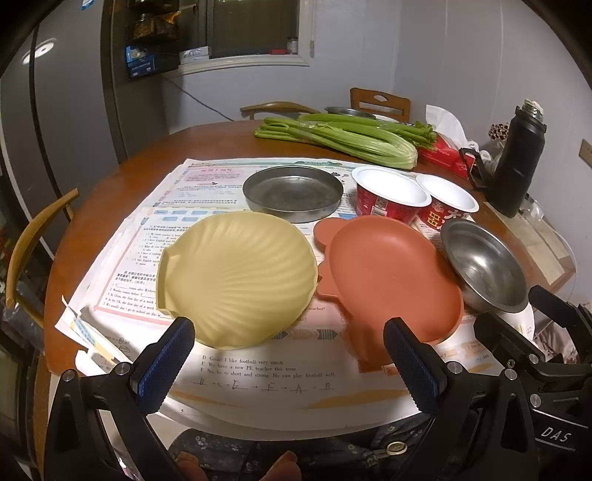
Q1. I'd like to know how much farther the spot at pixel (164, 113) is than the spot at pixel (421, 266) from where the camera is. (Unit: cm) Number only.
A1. 88

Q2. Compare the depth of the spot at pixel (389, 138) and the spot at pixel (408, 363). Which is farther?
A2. spot at pixel (389, 138)

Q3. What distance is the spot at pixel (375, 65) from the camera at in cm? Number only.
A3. 108

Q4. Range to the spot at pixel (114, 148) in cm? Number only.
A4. 65

